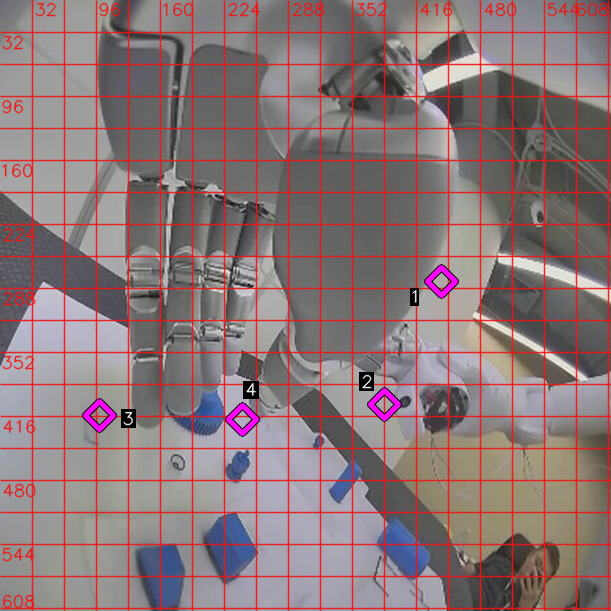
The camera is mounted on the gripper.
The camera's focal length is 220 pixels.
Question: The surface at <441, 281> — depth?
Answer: 103.1 cm

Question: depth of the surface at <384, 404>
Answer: 113.8 cm

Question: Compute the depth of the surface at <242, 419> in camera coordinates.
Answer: 21.1 cm

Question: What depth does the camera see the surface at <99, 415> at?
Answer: 7.9 cm

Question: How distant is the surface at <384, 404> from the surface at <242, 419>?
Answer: 112.8 cm

